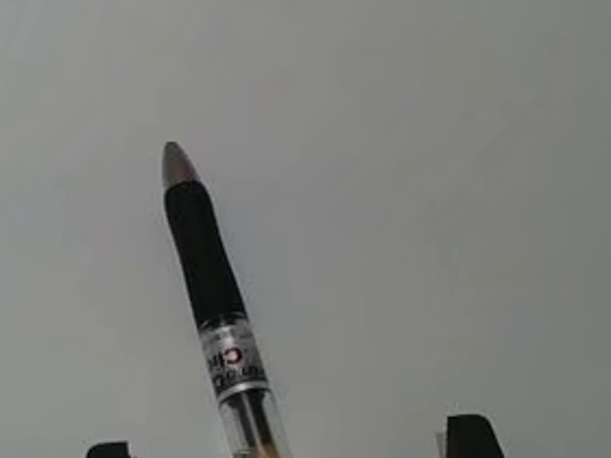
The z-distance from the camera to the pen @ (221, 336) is 7.2 inches.
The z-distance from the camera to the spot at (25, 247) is 8.2 inches.
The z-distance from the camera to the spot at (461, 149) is 8.8 inches.
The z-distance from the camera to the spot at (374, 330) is 7.7 inches.
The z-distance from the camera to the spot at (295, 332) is 7.7 inches.
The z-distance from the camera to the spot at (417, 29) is 9.8 inches.
